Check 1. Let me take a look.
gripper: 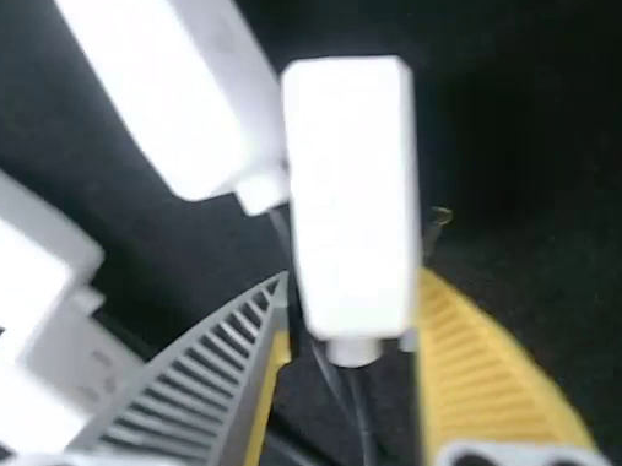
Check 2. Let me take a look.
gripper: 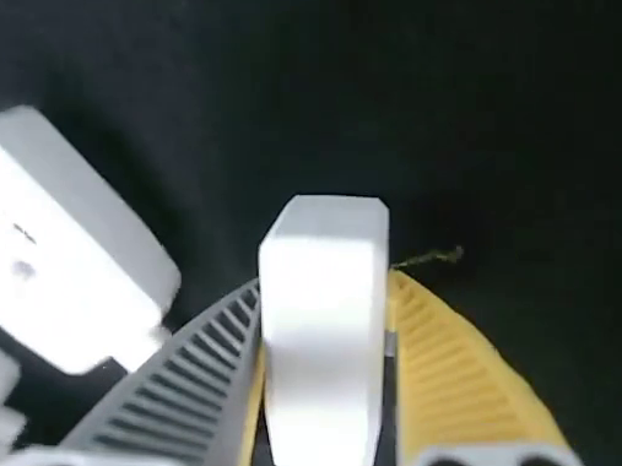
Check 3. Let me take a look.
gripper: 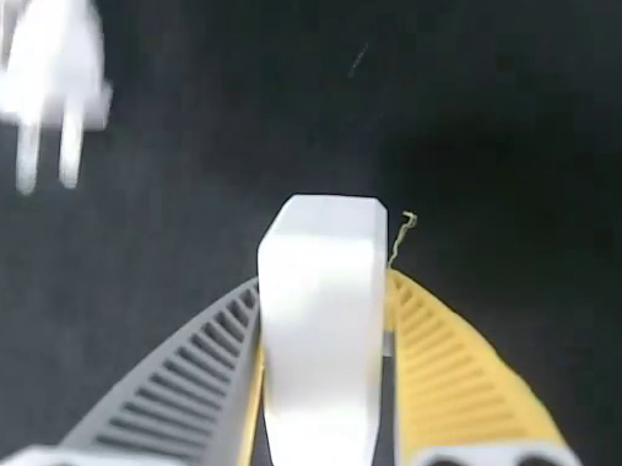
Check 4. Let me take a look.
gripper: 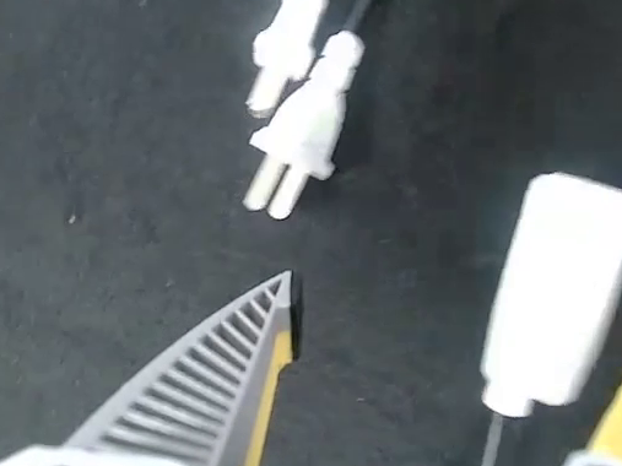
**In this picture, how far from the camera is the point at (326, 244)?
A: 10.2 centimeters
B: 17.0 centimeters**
B

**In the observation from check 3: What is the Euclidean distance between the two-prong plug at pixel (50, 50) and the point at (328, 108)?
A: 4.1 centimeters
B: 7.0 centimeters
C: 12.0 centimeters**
B

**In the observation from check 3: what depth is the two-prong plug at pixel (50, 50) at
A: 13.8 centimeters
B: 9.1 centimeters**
A

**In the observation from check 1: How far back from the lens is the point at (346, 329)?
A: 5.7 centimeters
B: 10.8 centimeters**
B

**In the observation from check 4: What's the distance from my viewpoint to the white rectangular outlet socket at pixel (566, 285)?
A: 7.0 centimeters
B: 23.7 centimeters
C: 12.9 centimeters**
C

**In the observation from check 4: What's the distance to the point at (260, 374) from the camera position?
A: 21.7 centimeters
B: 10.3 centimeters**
B

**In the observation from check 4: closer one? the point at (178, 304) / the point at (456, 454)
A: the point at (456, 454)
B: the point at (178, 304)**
A

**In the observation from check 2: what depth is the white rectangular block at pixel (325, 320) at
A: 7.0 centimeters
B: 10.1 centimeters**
B

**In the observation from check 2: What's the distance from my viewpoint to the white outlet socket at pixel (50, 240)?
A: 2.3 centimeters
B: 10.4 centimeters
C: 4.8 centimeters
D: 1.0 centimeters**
B

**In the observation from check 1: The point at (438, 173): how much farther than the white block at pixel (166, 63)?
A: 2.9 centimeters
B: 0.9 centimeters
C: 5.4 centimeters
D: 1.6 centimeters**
A

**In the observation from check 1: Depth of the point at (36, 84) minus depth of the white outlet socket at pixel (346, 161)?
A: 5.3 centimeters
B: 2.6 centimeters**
A

